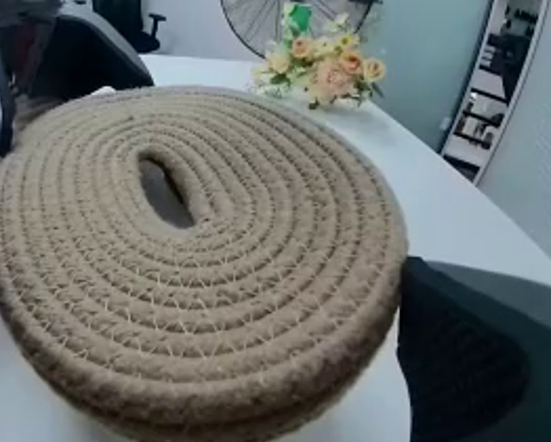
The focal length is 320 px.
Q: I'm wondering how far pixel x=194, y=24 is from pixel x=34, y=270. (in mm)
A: Around 2752 mm.
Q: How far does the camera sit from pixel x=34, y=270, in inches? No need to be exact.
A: Around 3 in.
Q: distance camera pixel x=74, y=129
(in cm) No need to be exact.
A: Around 10 cm.
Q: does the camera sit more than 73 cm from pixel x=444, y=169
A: No.
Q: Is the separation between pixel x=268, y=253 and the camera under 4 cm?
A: No.
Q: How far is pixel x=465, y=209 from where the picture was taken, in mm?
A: Around 425 mm.
